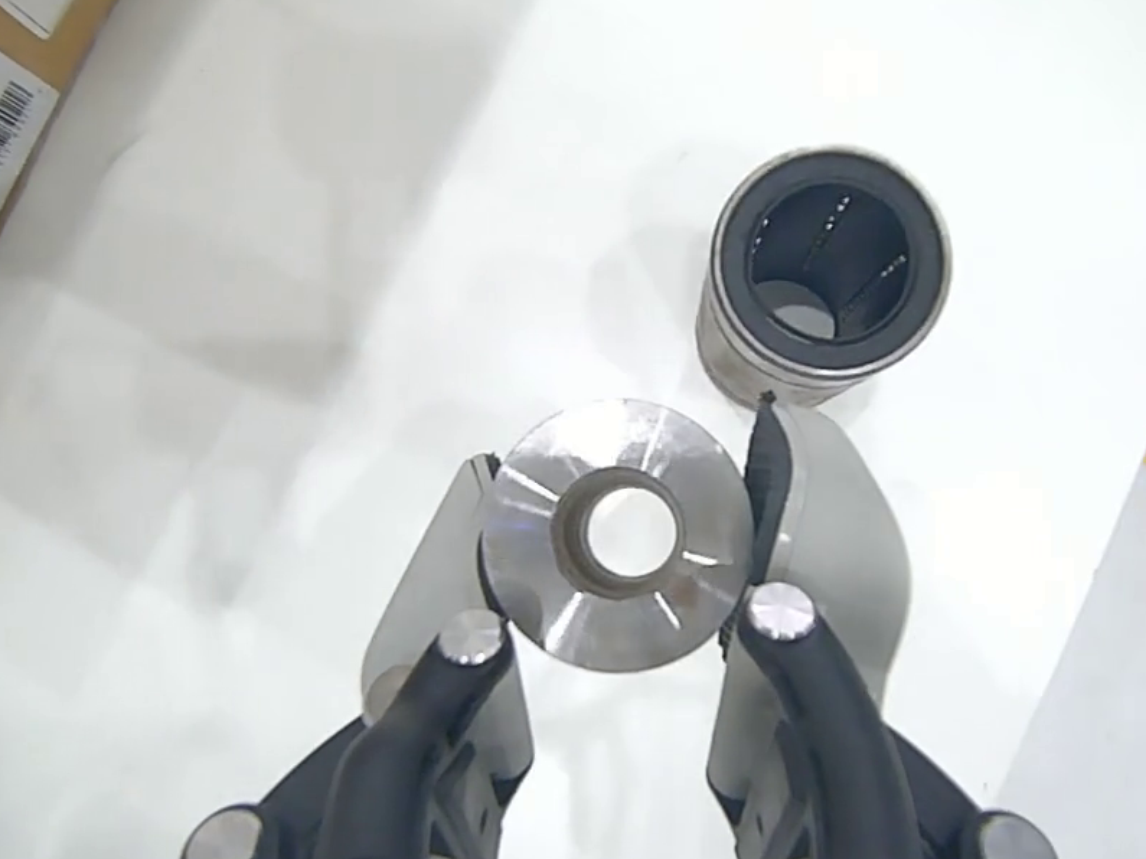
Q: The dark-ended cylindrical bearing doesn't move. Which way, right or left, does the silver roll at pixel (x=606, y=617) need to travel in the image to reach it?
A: right
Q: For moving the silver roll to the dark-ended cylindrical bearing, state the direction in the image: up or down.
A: up
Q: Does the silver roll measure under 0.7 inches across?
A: nope
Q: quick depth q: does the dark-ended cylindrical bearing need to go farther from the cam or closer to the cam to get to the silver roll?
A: closer
